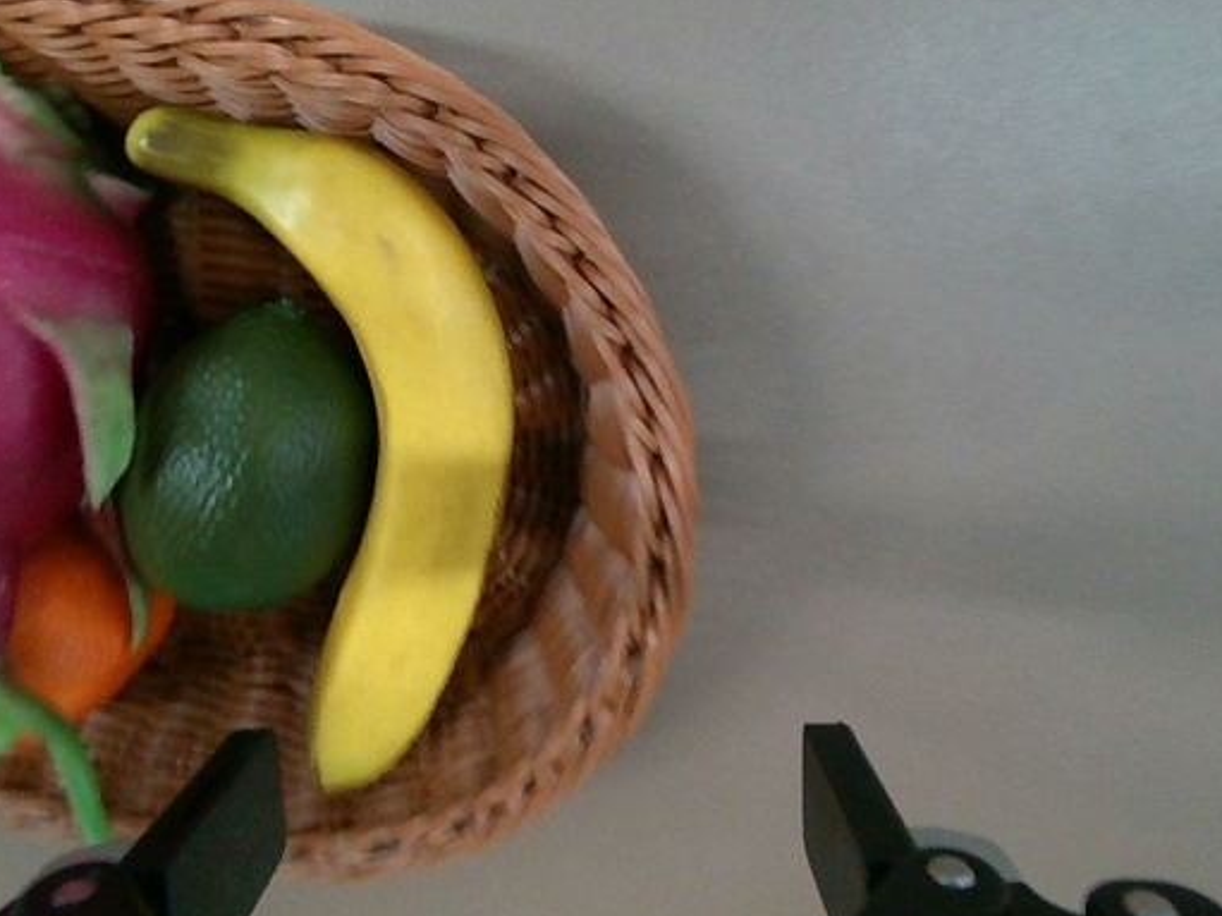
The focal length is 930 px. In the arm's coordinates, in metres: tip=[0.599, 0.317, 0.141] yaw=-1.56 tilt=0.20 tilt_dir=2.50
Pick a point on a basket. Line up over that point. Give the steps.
Basket: pixel (584, 603)
Spot straight below the gripper: (596, 555)
Gap right in the picture ≈ -0.004 m
Gap up in the picture ≈ -0.016 m
Picture right, in the arm's axes = (cos(yaw), sin(yaw)) = (cos(-1.56), sin(-1.56)) = (0.011, -1.000)
Picture up, in the arm's axes = (-sin(yaw), cos(yaw)) = (1.000, 0.011)
Move = gap right × picture right + gap up × picture up = -0.004 × (0.011, -1.000) + (-0.016) × (1.000, 0.011) = (-0.016, 0.004) m
Target = tip + move = (0.599, 0.317) + (-0.016, 0.004) = (0.583, 0.321) m
Distance to move = √((-0.016)² + 0.004²) = 0.016 m
Already lined up (within 0.02 m)? 0.016 < 0.02, so yes
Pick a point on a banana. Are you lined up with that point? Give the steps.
Banana: pixel (350, 214)
Spot straight below the gripper: (596, 555)
Gap right in the picture ≈ -0.054 m
Gap up in the picture ≈ 0.089 m
Picture right, in the arm's axes = (cos(yaw), sin(yaw)) = (cos(-1.56), sin(-1.56)) = (0.011, -1.000)
Picture up, in the arm's axes = (-sin(yaw), cos(yaw)) = (1.000, 0.011)
Move = gap right × picture right + gap up × picture up = -0.054 × (0.011, -1.000) + 0.089 × (1.000, 0.011) = (0.088, 0.055) m
Target = tip + move = (0.599, 0.317) + (0.088, 0.055) = (0.687, 0.372) m
Distance to move = √(0.088² + 0.055²) = 0.104 m
Lined up (within 0.02 m)? 0.104 ≥ 0.02, so no
